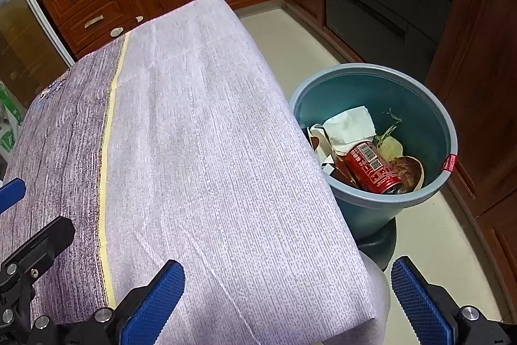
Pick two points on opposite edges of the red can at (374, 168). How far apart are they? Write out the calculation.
Physical size ≈ 5.4 cm
Edges: (358, 182), (386, 160)
Apparent size = sqrt((386 - 358)^2 + (182 - 160)^2) = 36 px
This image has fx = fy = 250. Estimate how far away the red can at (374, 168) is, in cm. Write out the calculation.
Depth = focal length * physical size / apparent size = 250 * 5.4 / 36 = 37.5 cm
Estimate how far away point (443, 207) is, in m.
0.683
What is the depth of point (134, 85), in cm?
30.2
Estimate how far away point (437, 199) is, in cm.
69.7
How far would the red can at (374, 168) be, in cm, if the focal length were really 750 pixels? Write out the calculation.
Depth = focal length * physical size / apparent size = 750 * 5.4 / 36 = 112.5 cm
